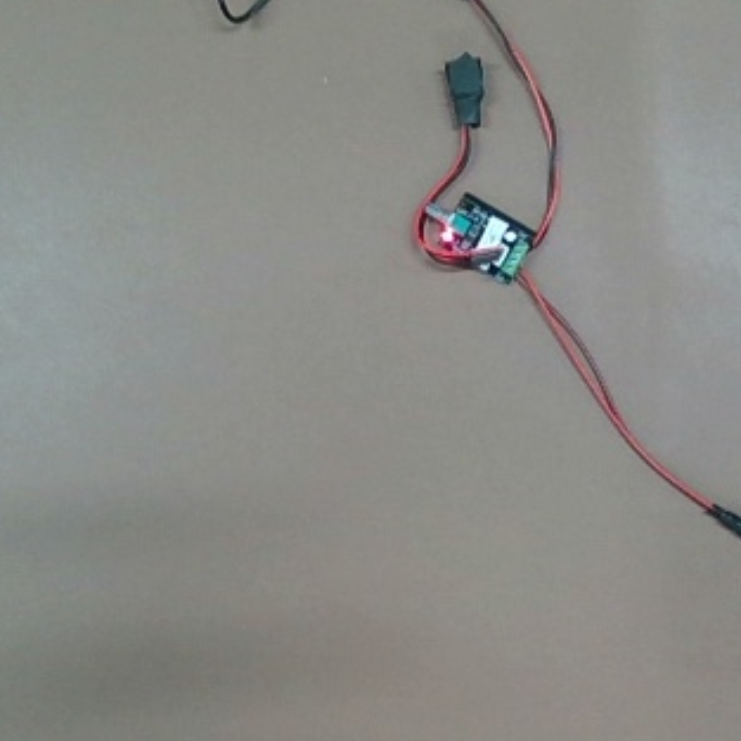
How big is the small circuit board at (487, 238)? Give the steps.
True size ≈ 4.9 cm
Opposite edges: (451, 218), (523, 259)
Size in the image = √((523 − 451)² + (259 − 218)²) = 83 px
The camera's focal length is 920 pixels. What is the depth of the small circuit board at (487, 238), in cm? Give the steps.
Depth = focal length × true size ÷ size in the image = 920 × 4.9 ÷ 83 = 54.3 cm
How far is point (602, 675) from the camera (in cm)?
60.2
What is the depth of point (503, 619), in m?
0.59
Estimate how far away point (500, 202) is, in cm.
55.0
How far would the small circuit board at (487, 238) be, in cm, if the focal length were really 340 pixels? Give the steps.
Depth = focal length × true size ÷ size in the image = 340 × 4.9 ÷ 83 = 20.1 cm
